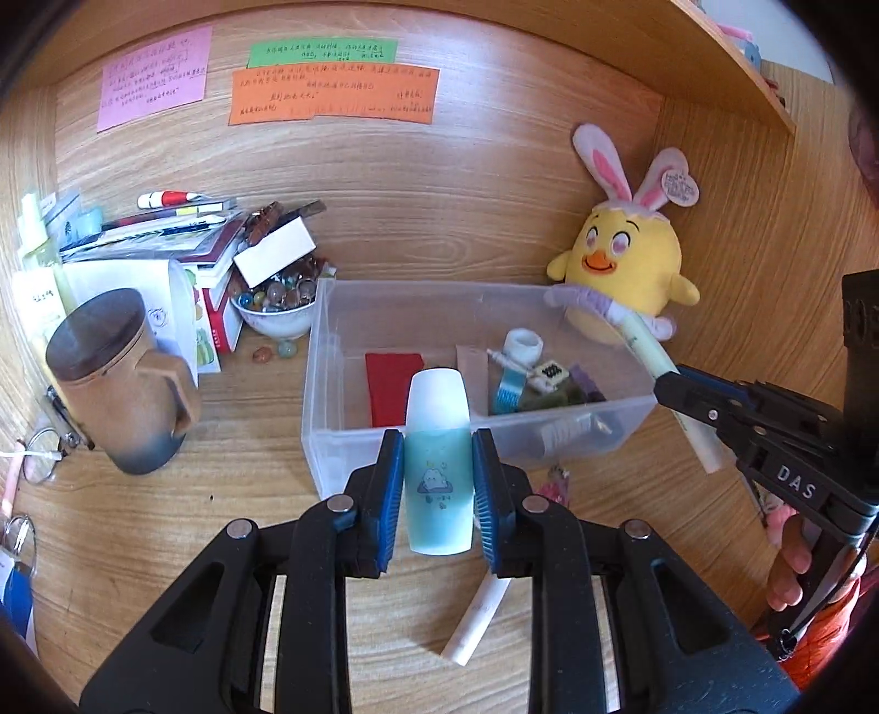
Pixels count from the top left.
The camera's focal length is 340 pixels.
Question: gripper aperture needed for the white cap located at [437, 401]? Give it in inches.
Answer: I'd put it at 0.9 in.

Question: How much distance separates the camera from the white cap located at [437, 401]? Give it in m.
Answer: The camera is 0.126 m from the white cap located at [437, 401].

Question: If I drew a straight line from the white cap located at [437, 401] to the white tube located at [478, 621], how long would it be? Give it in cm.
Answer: About 13.4 cm, straight-line.

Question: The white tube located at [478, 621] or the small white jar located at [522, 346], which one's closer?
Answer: The nearer one is the white tube.

